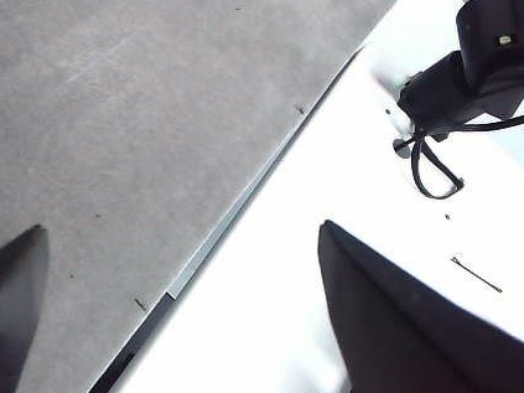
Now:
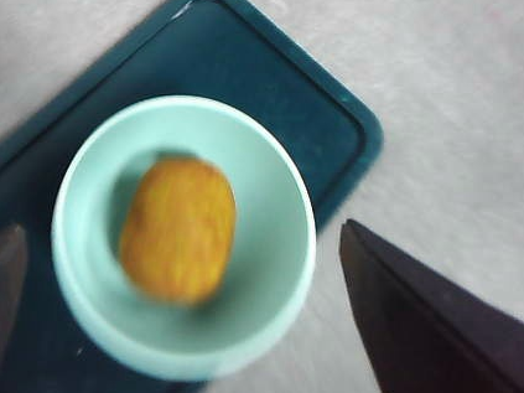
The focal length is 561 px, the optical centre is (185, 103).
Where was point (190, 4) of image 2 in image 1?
out of view
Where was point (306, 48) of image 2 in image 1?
out of view
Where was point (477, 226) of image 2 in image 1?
out of view
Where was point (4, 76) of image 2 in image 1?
out of view
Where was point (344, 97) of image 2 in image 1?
out of view
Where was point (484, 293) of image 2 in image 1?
out of view
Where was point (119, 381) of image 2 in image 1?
out of view
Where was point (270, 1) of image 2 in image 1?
out of view
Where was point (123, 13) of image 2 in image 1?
out of view
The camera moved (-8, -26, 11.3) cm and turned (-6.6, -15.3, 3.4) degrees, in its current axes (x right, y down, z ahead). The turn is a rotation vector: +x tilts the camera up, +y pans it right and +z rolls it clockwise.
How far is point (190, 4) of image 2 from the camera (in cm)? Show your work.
In image 1: out of view, so can't triangulate
Depth by eye: about 37.2 cm
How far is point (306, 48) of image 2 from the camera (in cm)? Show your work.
In image 1: out of view, so can't triangulate
Depth by eye: about 37.7 cm
